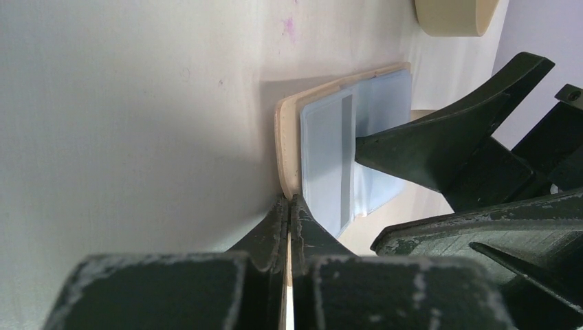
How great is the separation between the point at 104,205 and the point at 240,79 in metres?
0.065

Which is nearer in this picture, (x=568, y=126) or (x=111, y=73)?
(x=111, y=73)

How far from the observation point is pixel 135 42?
8.6 cm

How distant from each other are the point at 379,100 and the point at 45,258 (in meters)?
0.185

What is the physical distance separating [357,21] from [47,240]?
174mm

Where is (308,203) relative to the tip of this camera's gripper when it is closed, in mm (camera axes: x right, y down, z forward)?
(10, 2, 7)

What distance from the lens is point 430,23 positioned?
22.4 cm

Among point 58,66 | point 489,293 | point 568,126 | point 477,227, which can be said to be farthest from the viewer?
point 568,126

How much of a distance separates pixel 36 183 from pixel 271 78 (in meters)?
0.090

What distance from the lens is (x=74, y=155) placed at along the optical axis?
8.0 centimetres

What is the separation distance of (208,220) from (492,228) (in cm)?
11.0

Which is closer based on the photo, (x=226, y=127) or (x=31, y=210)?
(x=31, y=210)

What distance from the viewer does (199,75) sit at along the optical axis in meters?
0.103

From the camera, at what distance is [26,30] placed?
0.068 meters

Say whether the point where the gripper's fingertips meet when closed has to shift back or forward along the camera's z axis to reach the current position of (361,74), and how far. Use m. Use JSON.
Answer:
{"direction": "forward", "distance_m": 0.035}

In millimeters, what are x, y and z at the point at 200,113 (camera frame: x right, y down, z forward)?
(-34, -19, 107)

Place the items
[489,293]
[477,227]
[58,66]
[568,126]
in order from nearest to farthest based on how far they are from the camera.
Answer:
[489,293], [58,66], [477,227], [568,126]

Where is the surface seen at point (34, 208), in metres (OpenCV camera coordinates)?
(-0.067, 0.011, 0.076)

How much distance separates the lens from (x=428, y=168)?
7.65 inches

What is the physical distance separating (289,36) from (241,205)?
7.9cm

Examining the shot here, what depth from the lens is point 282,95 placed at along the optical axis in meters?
0.137

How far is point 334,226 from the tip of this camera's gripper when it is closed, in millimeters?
50

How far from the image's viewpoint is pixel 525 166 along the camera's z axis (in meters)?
0.161

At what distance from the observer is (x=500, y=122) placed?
0.180m

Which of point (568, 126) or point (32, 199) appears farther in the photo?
point (568, 126)

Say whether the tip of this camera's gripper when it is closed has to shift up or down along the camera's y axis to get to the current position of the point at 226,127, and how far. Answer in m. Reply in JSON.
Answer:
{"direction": "up", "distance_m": 0.033}

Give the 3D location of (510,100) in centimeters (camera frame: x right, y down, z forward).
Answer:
(12.8, -3.9, 17.2)
